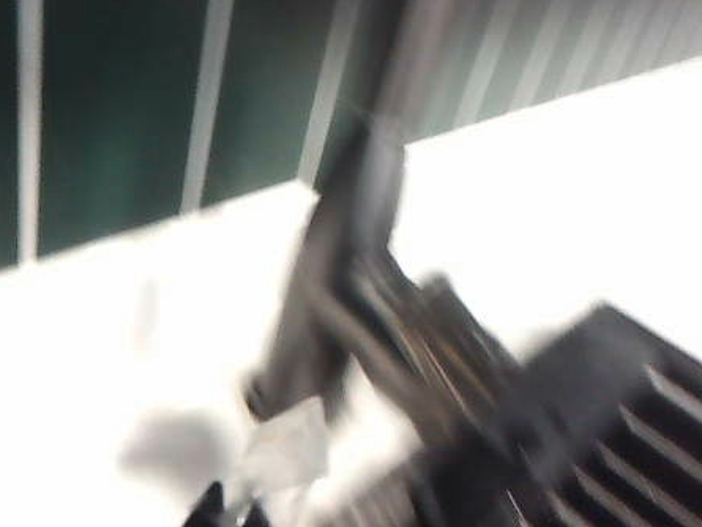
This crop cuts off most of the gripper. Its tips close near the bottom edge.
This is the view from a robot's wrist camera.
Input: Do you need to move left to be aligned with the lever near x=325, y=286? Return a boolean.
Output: False
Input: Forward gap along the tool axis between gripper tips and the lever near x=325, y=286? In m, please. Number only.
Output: 0.160
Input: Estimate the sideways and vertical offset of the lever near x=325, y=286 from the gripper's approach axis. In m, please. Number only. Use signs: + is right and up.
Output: 0.018, -0.071
